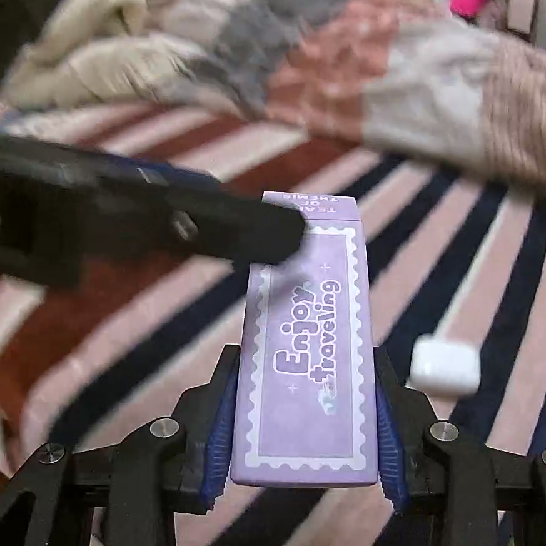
> Taking the white earbud case @ <445, 364> as the fixed target, in which direction, right or left, must the purple box @ <308, 332> travel within the frame? Return JSON.
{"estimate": "right"}
> width of the purple box @ <308, 332> less than 2.3 centimeters? Return JSON.
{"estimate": false}
> Camera-relative depth: does the purple box @ <308, 332> move closer or farther to get to the white earbud case @ <445, 364>? Return JSON.
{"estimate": "farther"}
